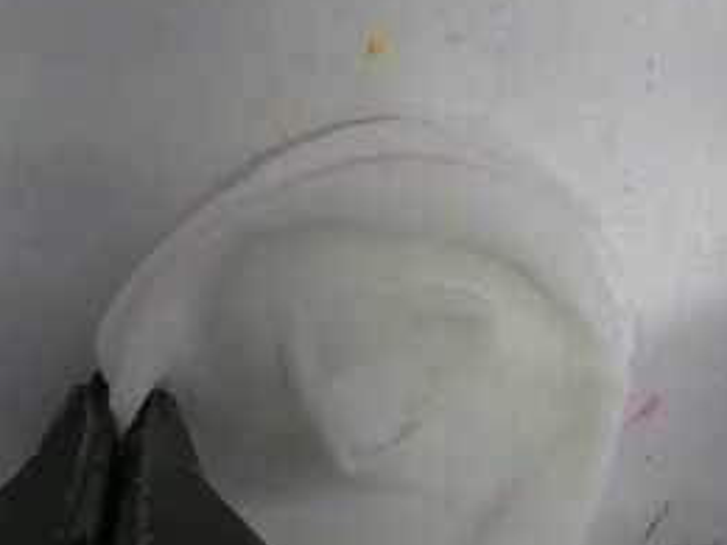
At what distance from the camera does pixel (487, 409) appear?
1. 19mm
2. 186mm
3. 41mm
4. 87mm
2
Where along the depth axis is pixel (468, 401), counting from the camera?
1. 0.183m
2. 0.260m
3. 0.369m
1
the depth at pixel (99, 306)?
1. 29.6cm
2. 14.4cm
2
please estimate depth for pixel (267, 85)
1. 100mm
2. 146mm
2
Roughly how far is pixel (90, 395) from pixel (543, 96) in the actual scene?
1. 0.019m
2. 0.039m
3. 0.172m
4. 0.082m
4
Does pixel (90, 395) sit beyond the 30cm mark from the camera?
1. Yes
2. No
2
